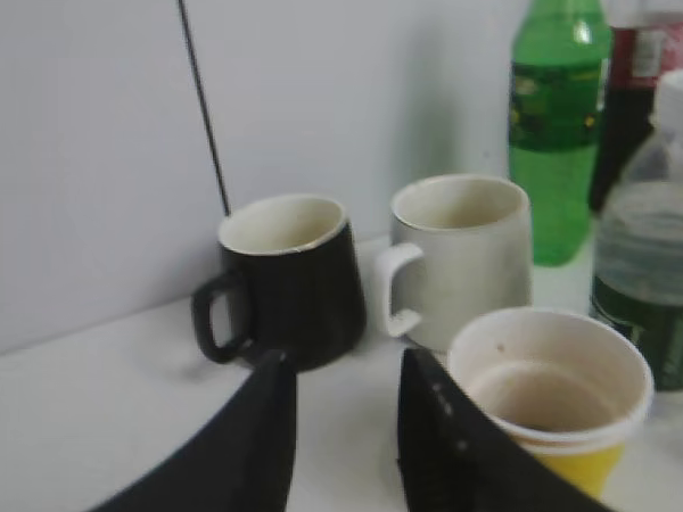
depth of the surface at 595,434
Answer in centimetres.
From the viewpoint of this photo, the surface at 595,434 is 19.3 cm away.
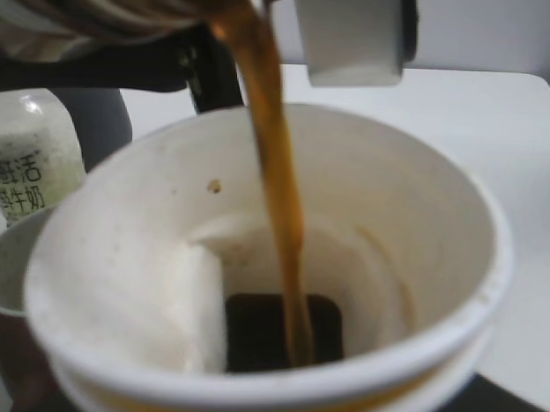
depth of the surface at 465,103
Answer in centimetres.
From the viewpoint of this photo, the surface at 465,103 is 50.0 cm away.
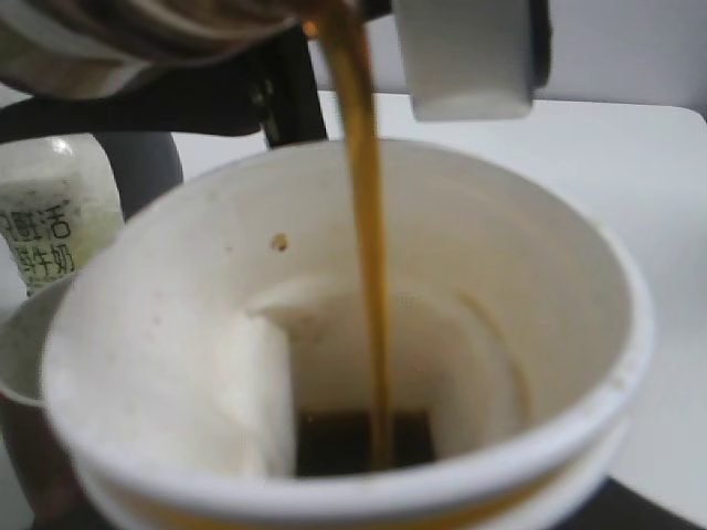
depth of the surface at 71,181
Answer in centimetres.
From the viewpoint of this photo, the surface at 71,181 is 24.7 cm away.
